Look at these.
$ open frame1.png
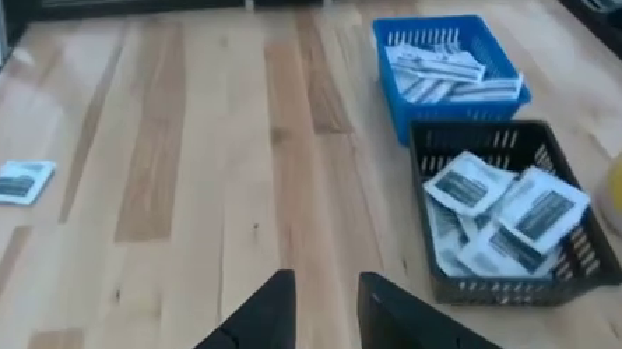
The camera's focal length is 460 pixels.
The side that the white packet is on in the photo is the right.
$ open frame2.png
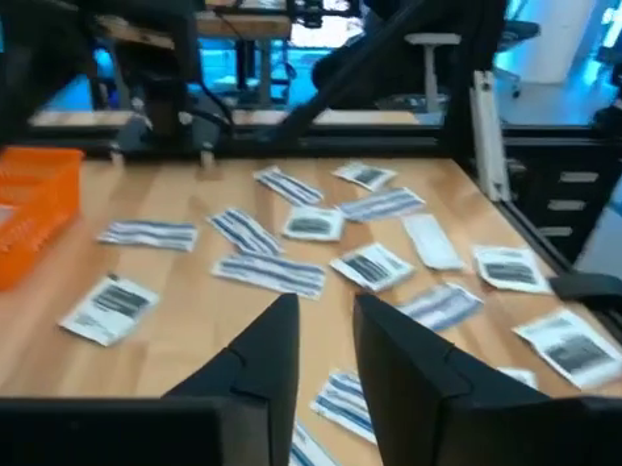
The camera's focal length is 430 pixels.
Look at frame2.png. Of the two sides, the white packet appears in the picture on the left.
